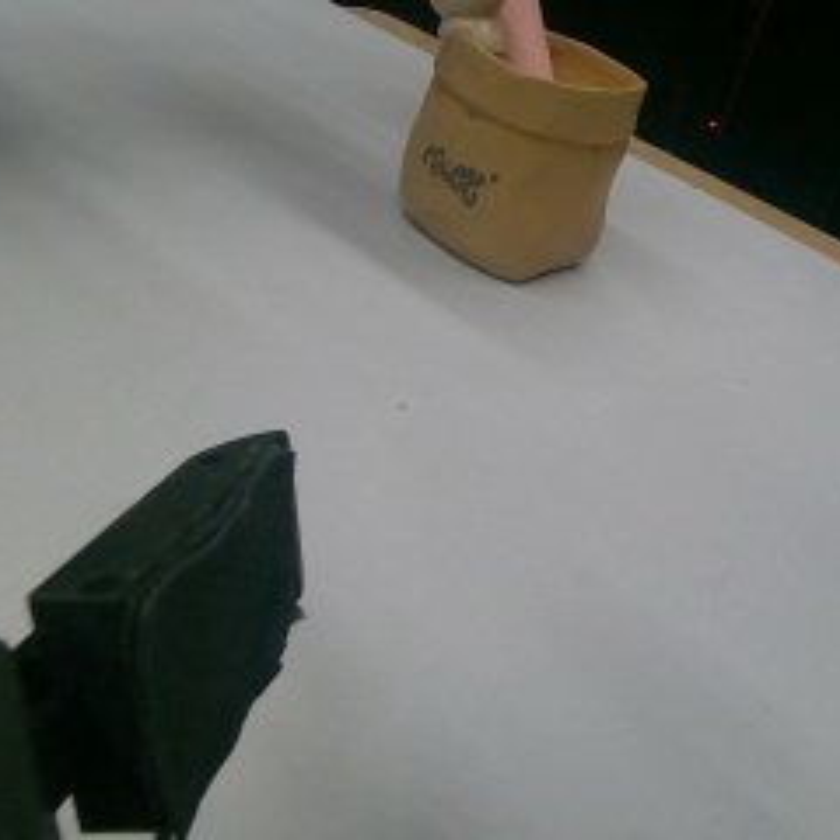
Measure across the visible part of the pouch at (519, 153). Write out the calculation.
Actual size ≈ 7.9 cm
Opposite edges: (413, 122), (611, 181)
Apparent size = √((611 − 413)² + (181 − 122)²) = 207 px
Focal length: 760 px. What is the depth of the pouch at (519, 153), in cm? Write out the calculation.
Depth = focal length × actual size ÷ apparent size = 760 × 7.9 ÷ 207 = 29.0 cm
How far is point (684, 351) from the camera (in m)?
0.291
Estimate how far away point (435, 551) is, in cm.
18.5
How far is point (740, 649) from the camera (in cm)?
18.4
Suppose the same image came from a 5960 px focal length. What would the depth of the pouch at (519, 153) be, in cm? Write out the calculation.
Depth = focal length × actual size ÷ apparent size = 5960 × 7.9 ÷ 207 = 227.5 cm
